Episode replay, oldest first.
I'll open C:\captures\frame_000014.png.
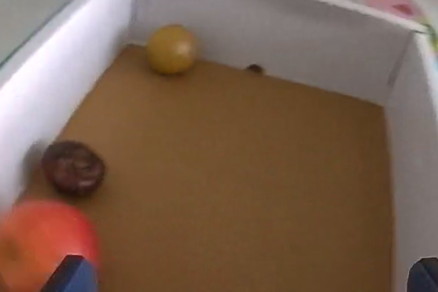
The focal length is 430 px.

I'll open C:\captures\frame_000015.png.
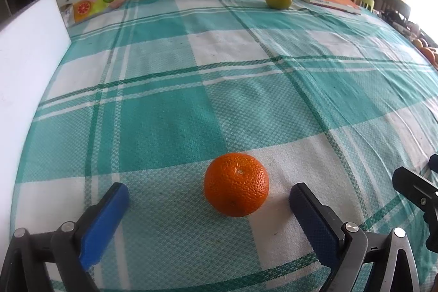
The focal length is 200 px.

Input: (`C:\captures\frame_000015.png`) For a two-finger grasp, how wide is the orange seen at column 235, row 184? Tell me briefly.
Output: Something like 3.3 cm.
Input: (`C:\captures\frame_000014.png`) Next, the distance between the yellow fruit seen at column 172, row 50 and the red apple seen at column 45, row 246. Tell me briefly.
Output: Around 23.5 cm, point to point.
